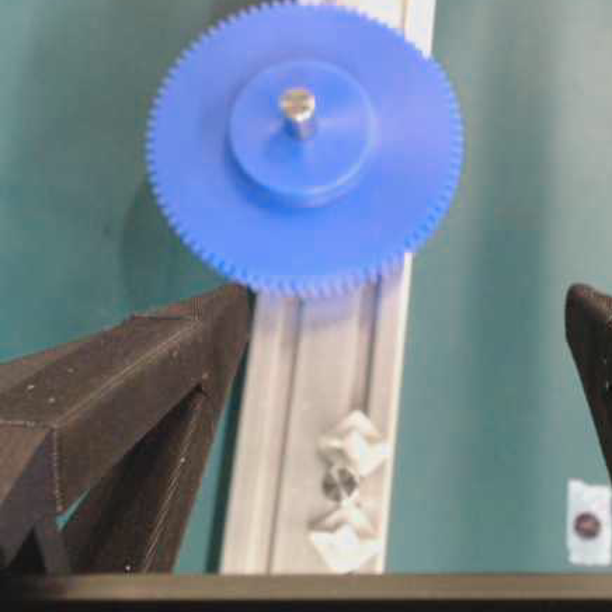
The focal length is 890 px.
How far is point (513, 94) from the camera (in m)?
0.41
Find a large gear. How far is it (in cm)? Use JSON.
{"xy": [291, 205], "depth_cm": 31.6}
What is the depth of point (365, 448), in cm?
33.6
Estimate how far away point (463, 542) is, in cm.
33.4
